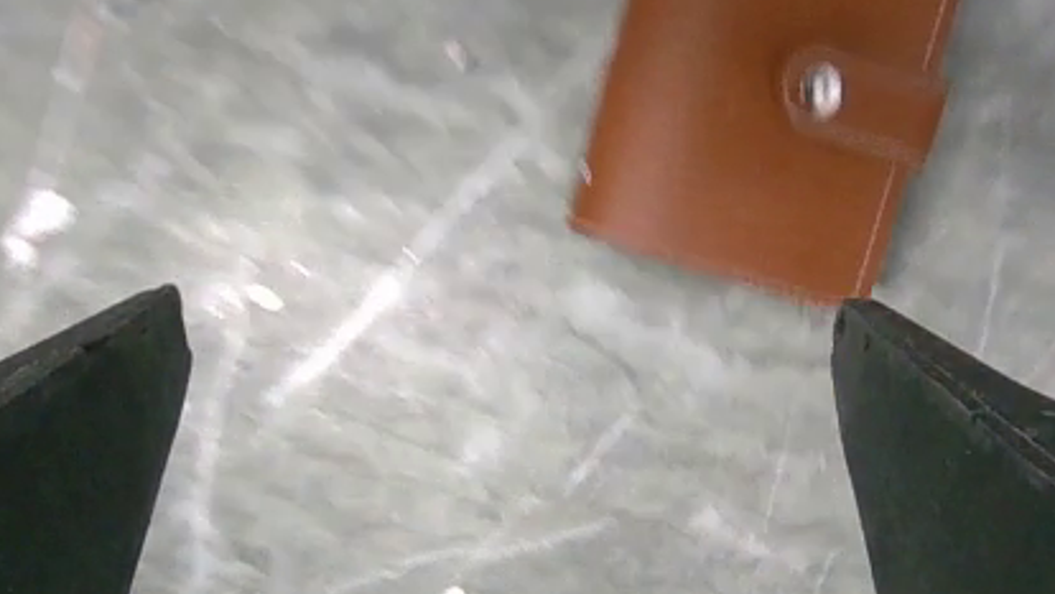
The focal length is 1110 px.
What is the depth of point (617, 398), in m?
0.31
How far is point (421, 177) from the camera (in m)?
0.32
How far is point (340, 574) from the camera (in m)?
0.34
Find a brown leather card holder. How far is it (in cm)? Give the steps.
Pixel: (775, 82)
Edges: (621, 28), (941, 111)
Size in pixels = sqrt((941 - 621)^2 + (111 - 28)^2) = 331 px
Real size: about 8.1 cm
Depth = focal length * real size / size in pixels = 1110 * 8.1 / 331 = 27.2 cm
